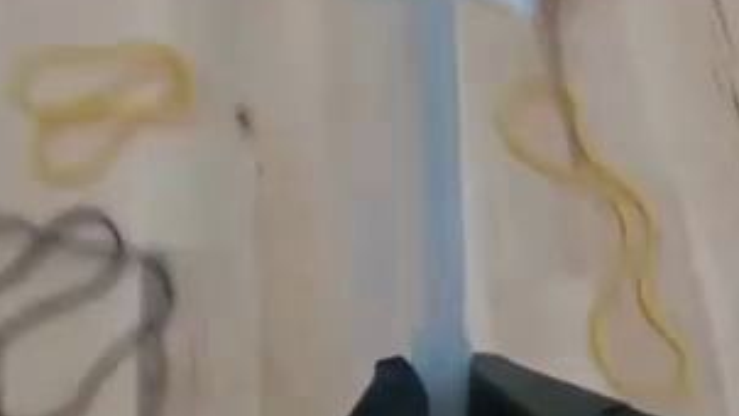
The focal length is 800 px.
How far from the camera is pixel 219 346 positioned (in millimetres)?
287

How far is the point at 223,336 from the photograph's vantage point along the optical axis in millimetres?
289

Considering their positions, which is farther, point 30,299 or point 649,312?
point 649,312

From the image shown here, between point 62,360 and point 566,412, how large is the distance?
9.54 inches

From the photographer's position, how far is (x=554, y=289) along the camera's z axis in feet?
1.015

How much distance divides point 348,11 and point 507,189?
4.31 inches

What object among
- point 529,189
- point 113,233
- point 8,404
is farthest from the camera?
point 529,189

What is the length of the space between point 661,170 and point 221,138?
7.30 inches

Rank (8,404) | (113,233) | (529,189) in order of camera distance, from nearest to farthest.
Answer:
(8,404), (113,233), (529,189)

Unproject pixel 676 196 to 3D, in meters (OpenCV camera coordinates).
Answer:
(0.128, -0.004, 0.333)

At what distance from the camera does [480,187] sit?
0.327 metres

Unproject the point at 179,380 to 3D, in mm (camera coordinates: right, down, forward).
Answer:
(-68, 62, 280)

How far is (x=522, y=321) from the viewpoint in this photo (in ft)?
0.992

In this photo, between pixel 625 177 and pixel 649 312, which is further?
pixel 625 177

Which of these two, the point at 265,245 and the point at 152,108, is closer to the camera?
the point at 265,245

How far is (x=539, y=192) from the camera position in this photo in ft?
1.077

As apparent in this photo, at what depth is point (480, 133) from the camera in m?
0.338

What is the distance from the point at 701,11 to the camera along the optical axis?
1.248 ft

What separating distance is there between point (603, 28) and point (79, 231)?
24.6cm

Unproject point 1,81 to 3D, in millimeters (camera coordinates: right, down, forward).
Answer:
(-153, -52, 328)

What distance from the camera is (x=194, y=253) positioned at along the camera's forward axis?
30.2 centimetres

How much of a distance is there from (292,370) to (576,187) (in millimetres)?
140

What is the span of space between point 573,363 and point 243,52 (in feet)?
0.618
